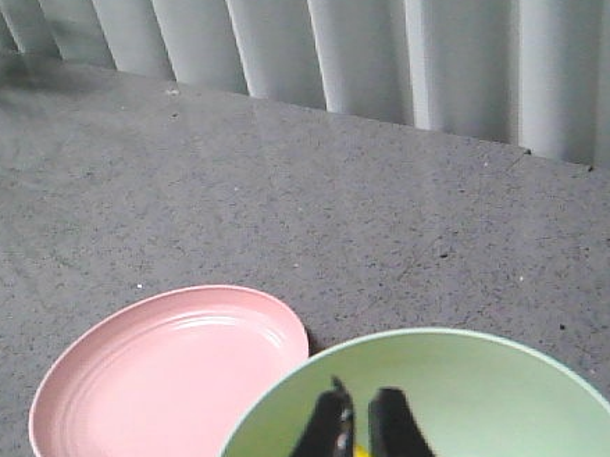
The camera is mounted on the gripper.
**Question:** Where in the image do you see a bowl, and how far from the camera (in inches)?
**Answer:** x=513, y=407, 14 inches

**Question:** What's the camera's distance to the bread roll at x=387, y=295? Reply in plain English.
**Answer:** I don't see any bread roll in this image.

